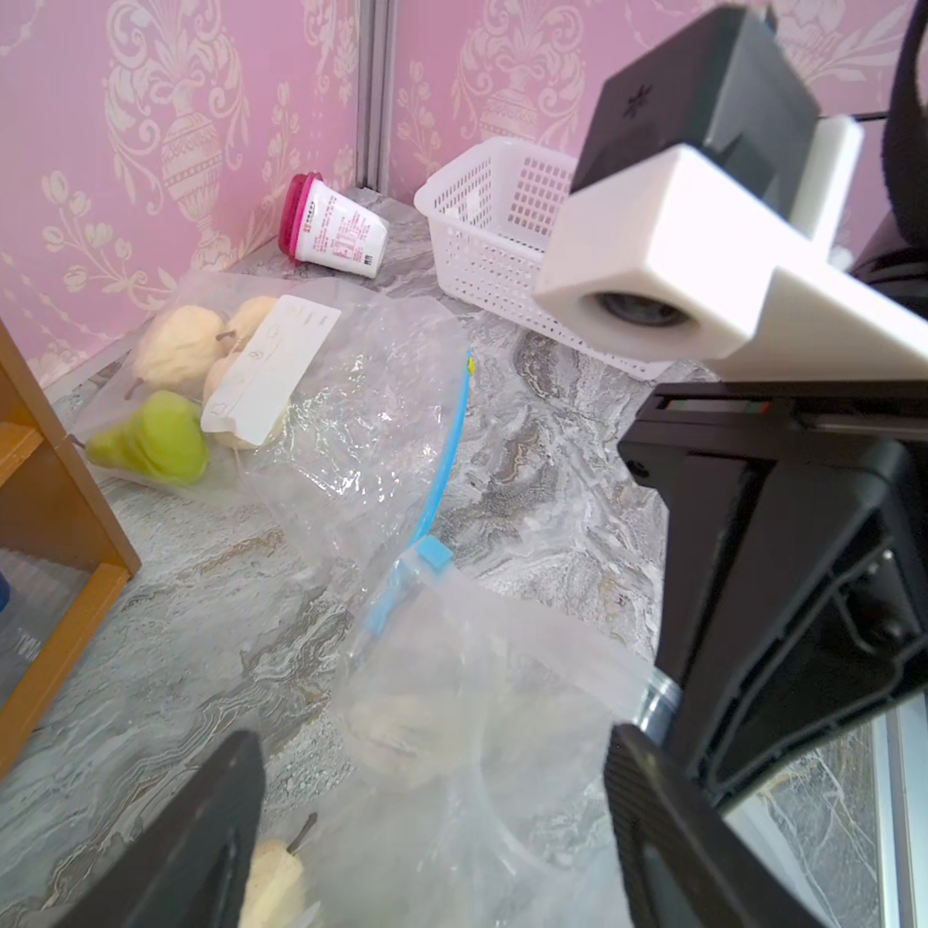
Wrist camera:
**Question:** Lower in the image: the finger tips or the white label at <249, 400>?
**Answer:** The finger tips are lower in the image.

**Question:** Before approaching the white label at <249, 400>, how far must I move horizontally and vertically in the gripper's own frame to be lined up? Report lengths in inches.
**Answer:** You'd move 5.1 inches left and 1.7 inches down.

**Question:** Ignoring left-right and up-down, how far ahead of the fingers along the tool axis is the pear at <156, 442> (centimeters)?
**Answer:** Approx. 28.0 centimeters.

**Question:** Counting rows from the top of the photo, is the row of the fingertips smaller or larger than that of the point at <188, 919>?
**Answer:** The row number is smaller for the fingertips.

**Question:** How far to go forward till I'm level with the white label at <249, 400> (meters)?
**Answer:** It's 0.275 meters.

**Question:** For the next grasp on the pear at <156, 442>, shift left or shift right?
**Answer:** Left, that's it.

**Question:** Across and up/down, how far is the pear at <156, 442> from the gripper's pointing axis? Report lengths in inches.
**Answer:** Shift 8.0 inches left and 3.0 inches down.

